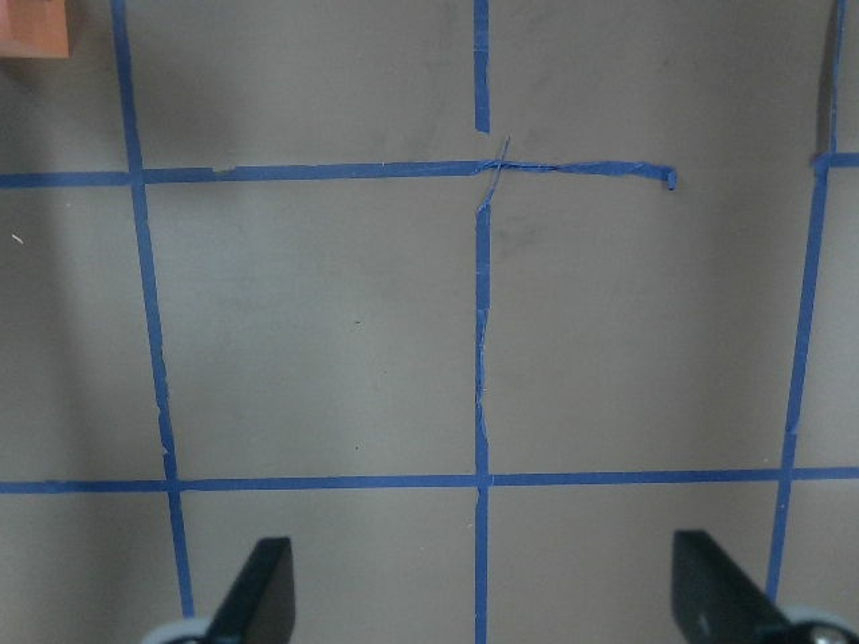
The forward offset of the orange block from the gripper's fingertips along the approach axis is 9.7 inches.
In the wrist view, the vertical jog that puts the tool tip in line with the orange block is 8.5 inches up.
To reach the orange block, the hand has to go left.
